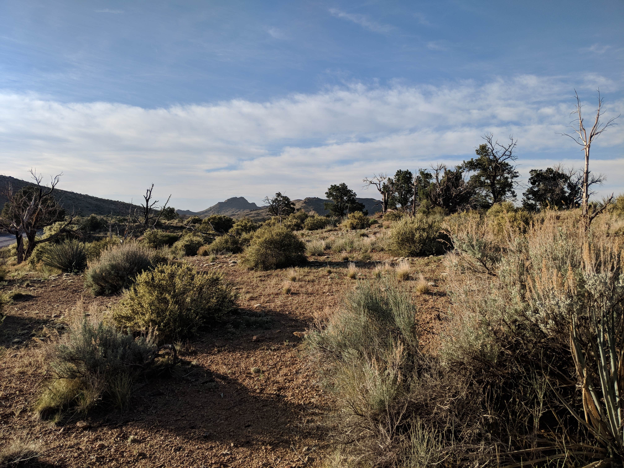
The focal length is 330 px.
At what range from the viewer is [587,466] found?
2156 millimetres

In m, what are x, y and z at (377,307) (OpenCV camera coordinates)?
(0.96, 1.08, 4.79)

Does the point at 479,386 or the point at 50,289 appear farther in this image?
the point at 50,289

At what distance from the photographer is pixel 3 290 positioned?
31.0 feet

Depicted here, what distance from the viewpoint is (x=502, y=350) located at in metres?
2.97

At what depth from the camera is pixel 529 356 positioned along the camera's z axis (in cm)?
288

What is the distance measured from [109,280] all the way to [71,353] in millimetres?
6167

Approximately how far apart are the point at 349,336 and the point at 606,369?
8.11ft

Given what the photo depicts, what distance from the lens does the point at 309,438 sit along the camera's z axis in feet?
10.7

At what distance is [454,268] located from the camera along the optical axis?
4758 mm

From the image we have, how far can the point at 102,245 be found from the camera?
13.5 metres

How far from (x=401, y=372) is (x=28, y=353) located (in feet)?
19.0

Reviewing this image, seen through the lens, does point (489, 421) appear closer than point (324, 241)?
Yes

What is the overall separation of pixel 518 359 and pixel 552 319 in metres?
0.50

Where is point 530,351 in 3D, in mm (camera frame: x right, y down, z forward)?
(1982, 1069, 2967)

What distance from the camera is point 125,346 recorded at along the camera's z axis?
4477 mm

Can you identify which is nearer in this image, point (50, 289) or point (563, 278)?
point (563, 278)

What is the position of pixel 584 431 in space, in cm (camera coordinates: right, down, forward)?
(214, 155, 256)

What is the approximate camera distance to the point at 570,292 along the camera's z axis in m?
2.75

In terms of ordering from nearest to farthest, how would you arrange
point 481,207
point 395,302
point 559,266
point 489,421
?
point 489,421 → point 559,266 → point 395,302 → point 481,207

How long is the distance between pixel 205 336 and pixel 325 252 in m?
9.19

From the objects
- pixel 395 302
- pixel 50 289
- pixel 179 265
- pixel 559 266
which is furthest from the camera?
pixel 179 265

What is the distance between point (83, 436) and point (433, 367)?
11.9 feet
